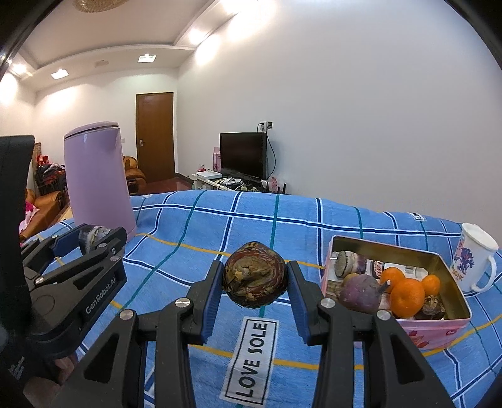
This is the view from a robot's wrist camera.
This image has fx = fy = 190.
Which has the lower depth value, the dark fruit @ <255, 276> or the orange @ <408, 293>?

the dark fruit

I'm wondering whether the dark fruit @ <255, 276> is less wide than 2 centimetres. Yes or no?

no

